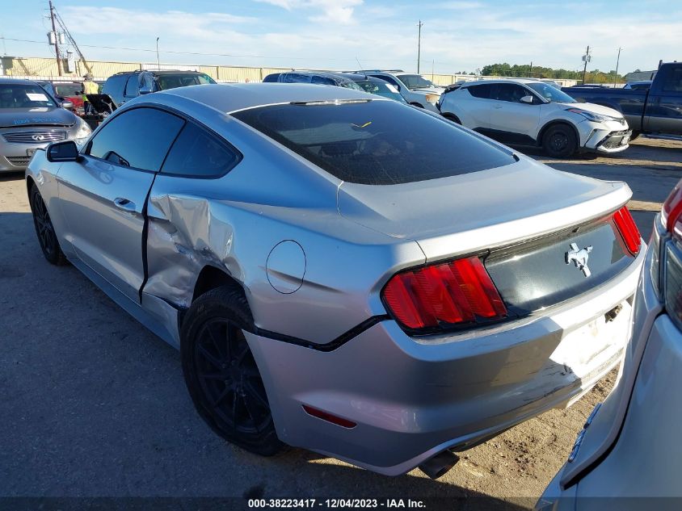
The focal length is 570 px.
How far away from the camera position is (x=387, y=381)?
183 cm

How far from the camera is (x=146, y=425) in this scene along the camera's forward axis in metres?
2.81

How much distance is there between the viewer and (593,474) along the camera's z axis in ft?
4.57

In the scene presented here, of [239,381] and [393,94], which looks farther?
[393,94]

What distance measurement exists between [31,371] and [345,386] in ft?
7.50

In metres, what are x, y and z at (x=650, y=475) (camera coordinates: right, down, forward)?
(0.63, 0.45, 1.16)

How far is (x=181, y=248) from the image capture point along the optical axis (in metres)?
2.71

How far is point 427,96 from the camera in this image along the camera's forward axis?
1649cm

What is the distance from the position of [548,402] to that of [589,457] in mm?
642

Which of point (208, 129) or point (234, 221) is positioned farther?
point (208, 129)

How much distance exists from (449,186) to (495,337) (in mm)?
743

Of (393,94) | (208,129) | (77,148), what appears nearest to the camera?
(208,129)

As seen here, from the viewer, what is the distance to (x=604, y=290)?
85.9 inches

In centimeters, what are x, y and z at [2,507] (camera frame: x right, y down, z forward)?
(-136, 101, 228)

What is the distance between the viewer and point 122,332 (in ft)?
12.5

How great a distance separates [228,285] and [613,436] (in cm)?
163

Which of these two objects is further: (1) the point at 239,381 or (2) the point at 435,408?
(1) the point at 239,381

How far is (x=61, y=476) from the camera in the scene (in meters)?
2.47

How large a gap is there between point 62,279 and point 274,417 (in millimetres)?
3298

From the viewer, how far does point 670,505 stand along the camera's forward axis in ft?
3.58

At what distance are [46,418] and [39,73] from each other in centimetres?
5520

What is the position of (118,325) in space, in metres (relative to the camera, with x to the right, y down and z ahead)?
(-1.52, 0.48, 3.90)

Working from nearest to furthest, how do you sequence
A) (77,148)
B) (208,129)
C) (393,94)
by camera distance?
1. (208,129)
2. (77,148)
3. (393,94)
